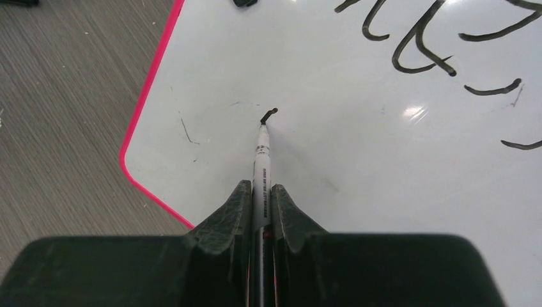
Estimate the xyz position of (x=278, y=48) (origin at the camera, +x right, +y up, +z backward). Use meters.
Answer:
(0.007, 0.063, -0.160)

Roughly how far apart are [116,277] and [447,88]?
0.537 feet

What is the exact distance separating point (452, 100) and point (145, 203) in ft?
0.895

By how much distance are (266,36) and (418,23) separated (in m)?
0.079

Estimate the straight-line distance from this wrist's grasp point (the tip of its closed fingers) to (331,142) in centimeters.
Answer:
5.9

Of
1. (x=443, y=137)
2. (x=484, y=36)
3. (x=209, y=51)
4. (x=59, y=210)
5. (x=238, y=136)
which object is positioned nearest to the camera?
(x=484, y=36)

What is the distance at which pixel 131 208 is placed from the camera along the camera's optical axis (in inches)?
10.97

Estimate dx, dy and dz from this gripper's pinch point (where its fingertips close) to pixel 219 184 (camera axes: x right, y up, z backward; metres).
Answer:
(-0.036, -0.004, -0.076)

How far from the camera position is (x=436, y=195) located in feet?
0.555

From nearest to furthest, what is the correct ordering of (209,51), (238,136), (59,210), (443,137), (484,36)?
(484,36)
(443,137)
(209,51)
(238,136)
(59,210)

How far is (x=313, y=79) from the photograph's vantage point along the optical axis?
0.534ft

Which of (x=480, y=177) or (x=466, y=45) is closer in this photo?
(x=466, y=45)

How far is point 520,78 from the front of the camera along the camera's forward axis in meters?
0.130

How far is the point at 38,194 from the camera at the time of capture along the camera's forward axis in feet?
0.876

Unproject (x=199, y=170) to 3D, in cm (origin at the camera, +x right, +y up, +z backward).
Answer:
(-5.5, -1.1, -22.4)

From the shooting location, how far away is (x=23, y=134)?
27.5 cm

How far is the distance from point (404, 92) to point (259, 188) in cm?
9.5

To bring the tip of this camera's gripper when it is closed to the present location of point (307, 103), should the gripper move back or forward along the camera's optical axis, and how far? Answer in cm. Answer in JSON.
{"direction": "forward", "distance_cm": 2.1}

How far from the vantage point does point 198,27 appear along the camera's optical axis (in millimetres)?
171

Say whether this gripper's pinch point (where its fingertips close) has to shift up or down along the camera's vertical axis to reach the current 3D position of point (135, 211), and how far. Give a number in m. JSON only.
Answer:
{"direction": "down", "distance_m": 0.037}

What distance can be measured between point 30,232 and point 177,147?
0.579 feet

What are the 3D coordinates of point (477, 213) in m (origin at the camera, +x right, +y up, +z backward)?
(0.127, -0.034, -0.165)

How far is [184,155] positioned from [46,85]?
194 millimetres

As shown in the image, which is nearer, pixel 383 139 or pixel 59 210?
pixel 383 139

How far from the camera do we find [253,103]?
0.181 meters

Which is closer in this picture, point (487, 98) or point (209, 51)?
point (487, 98)

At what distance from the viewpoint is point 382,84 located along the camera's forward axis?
15.2 cm
